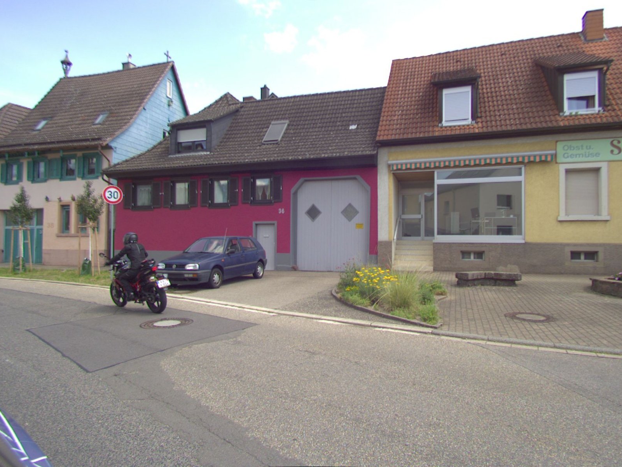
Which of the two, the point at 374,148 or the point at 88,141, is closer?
the point at 374,148

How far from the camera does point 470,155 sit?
13.7 metres

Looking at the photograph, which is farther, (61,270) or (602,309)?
(61,270)

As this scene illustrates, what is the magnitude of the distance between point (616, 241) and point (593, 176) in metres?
2.14

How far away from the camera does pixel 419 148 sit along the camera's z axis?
46.7 feet

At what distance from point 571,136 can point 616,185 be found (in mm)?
2022

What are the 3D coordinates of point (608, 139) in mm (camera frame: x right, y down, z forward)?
(9512, -2905, 12296)

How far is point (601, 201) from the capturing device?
489 inches

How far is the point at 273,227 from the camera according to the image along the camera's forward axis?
16328 millimetres

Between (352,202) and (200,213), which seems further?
(200,213)

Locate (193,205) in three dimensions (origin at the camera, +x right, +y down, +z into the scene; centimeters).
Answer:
(-529, -121, 1745)

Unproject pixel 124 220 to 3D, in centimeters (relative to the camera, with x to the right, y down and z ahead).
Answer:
(-896, -59, 1874)

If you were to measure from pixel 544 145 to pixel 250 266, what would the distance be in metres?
10.5

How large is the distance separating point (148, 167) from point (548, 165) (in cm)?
1598

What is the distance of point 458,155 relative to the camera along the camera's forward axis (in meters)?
13.8

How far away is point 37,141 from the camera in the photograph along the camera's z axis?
21271mm

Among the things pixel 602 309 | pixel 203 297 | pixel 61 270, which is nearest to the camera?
pixel 602 309

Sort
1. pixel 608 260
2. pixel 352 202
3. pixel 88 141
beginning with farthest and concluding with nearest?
pixel 88 141 > pixel 352 202 > pixel 608 260

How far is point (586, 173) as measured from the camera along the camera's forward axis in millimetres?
12606

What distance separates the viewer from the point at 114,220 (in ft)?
64.5

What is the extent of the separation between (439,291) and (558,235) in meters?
7.42

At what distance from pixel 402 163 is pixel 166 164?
1027 cm

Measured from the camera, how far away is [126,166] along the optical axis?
18283mm
